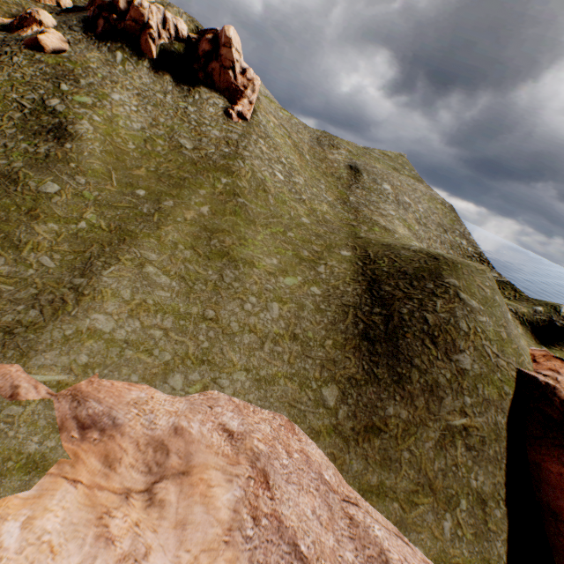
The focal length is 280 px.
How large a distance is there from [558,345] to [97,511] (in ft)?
156

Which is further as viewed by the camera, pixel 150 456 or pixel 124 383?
pixel 124 383

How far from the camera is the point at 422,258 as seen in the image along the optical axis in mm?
27562

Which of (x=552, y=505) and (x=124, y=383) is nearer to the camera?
(x=124, y=383)

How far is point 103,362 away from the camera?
619 inches

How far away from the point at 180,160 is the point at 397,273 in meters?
25.6

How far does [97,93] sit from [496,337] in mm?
46429

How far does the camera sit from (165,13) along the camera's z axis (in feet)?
126

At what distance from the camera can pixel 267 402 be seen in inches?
717

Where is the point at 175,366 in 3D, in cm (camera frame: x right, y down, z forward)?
(-652, 517, 1731)

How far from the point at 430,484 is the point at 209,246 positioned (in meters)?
23.1

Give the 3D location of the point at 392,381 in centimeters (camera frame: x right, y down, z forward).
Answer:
(797, 715, 2033)

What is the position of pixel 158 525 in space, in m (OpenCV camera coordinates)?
(-5.24, 10.32, 11.95)

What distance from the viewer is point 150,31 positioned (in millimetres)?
36375

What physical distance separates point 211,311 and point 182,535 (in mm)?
12216

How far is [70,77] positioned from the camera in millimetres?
31109

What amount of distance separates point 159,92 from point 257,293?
32571mm

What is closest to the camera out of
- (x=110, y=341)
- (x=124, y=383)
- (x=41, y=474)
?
(x=41, y=474)

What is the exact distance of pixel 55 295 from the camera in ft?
56.9

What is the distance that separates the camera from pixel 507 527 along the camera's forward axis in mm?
17938

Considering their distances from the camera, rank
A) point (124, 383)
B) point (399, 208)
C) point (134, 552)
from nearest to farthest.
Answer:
point (134, 552) < point (124, 383) < point (399, 208)

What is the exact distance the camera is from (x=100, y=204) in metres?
23.6

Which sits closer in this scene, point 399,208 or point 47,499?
point 47,499
